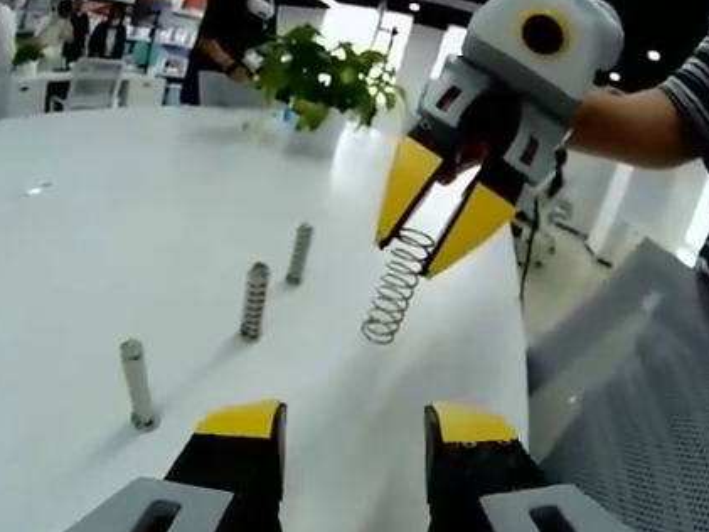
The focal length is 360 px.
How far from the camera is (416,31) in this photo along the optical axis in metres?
4.314

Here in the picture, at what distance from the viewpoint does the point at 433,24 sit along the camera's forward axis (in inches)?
170.75

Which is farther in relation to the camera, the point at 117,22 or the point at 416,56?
the point at 416,56

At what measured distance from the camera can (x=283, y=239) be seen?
0.397m

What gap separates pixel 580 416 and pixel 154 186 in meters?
0.560

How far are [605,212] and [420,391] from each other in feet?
17.003

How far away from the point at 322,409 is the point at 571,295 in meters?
3.190

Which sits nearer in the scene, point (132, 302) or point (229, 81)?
point (132, 302)

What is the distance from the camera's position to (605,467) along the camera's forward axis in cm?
17.5

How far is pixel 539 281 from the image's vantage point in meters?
2.832

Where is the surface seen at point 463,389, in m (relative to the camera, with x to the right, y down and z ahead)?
(0.083, 0.096, 0.254)

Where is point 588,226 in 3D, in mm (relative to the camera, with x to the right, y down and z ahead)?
(3443, -521, 4420)

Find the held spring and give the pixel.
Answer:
(398,285)

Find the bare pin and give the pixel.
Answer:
(137, 383)

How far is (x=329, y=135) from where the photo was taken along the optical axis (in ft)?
2.720

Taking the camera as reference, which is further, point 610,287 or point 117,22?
point 117,22

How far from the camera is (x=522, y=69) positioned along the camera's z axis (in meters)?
0.157

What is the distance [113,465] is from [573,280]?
3786 mm

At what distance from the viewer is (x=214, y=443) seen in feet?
0.263
